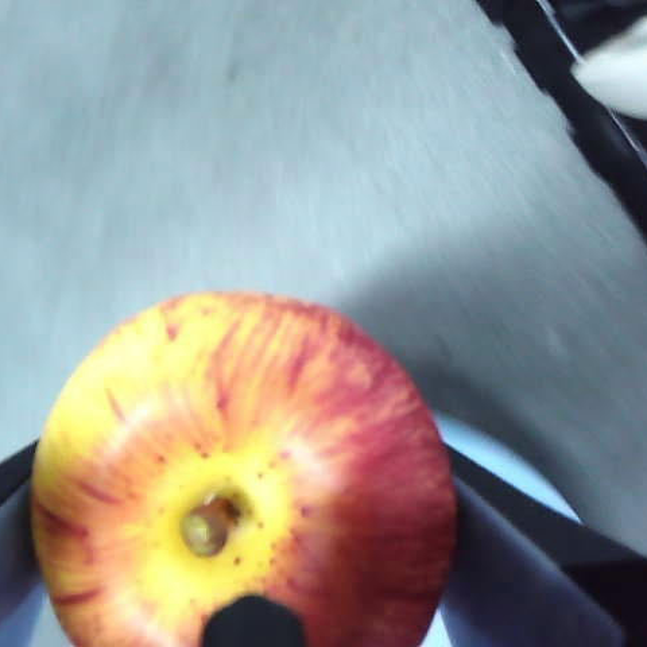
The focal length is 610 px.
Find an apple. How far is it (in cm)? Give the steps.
Pixel: (237, 448)
Opposite edges: (34, 469), (449, 469)
Size in the image = 449 - 34 = 415 px
Real size ~ 6.1 cm
Distance = focal length * real size / size in the image = 610 * 6.1 / 415 = 9.0 cm
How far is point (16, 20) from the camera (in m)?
0.244
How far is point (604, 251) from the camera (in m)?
0.238
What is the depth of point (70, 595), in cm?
8.5
